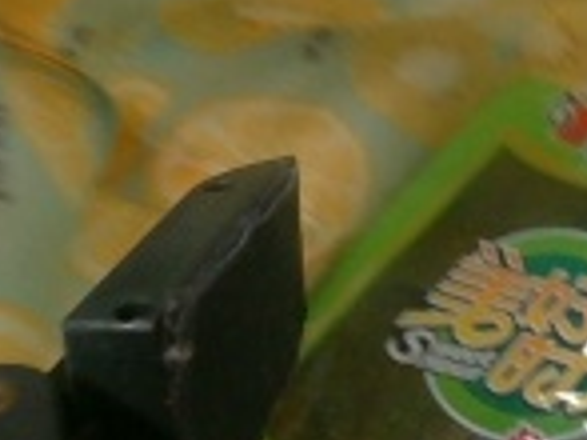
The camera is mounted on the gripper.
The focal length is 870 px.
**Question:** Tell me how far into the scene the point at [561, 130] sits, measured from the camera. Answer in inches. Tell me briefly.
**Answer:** In camera coordinates, the point at [561, 130] has a depth of 8.0 in.

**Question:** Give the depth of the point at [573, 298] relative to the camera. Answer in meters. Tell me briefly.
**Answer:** From the viewpoint of this photo, the point at [573, 298] is 0.178 m away.

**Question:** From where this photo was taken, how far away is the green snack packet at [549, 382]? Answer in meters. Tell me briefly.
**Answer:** Along the camera's viewing axis, the green snack packet at [549, 382] is 0.170 m out.

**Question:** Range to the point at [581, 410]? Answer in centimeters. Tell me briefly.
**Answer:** Looking through the camera, the point at [581, 410] is about 16.4 cm away.

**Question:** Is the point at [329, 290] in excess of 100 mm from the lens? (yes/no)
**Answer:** Yes.

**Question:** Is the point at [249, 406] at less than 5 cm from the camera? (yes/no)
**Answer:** No.

